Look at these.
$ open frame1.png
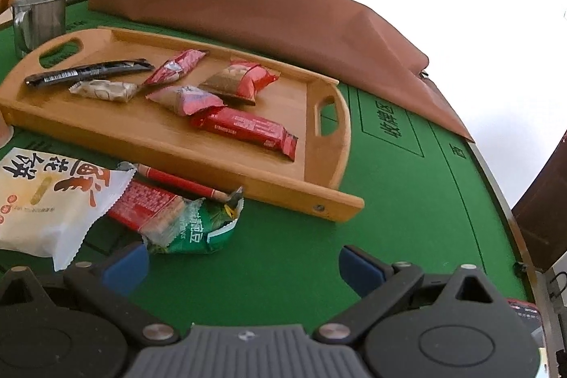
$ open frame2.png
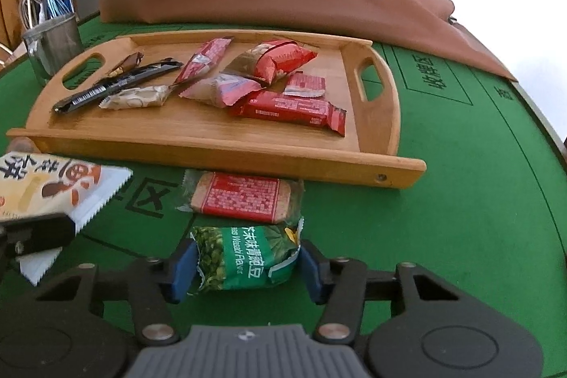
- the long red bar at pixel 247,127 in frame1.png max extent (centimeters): 9.4
